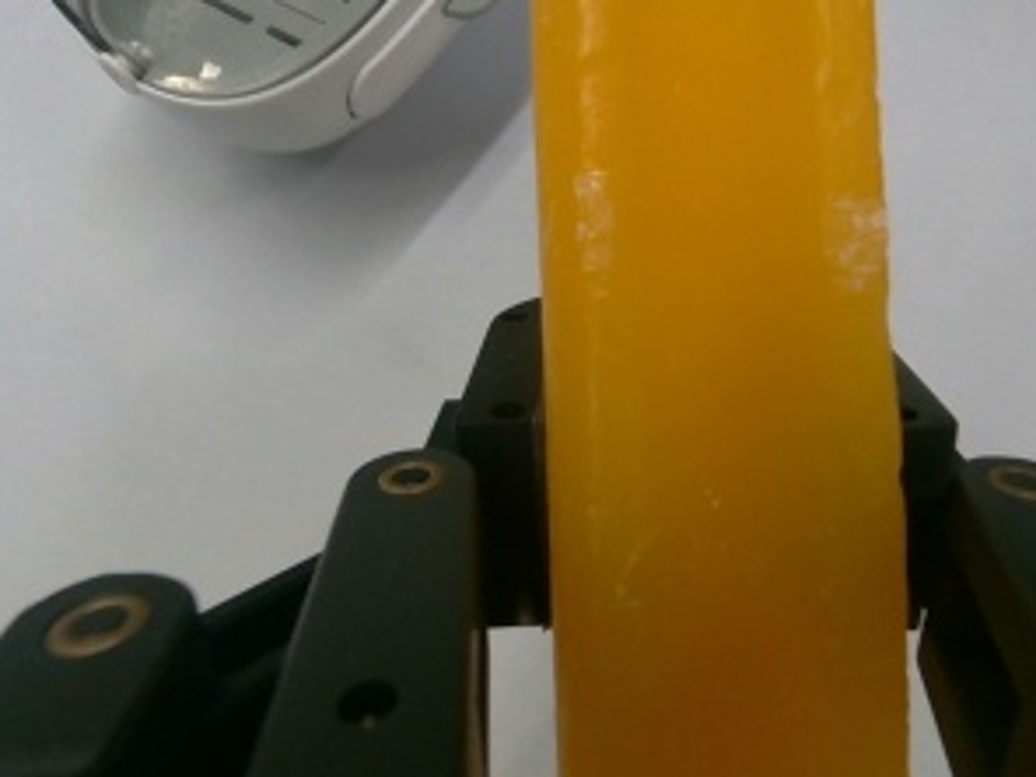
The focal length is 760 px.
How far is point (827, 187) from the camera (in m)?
0.07
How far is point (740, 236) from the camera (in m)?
0.07
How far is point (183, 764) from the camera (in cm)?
5.8
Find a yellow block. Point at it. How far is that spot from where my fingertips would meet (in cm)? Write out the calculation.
Where the fingertips would meet: at (691, 395), depth ≈ 11.2 cm
Yellow block: at (722, 460), depth ≈ 7.3 cm
Ahead = object depth - fingertip depth = 7.3 - 11.2 = -3.9 cm
Right of the fingertips ≈ 0.0 cm
Down from the fingertips ≈ 0.6 cm
Straight-line distance = √(ahead² + right² + down²) = √((-3.9)² + 0.0² + 0.6²) = 3.9 cm
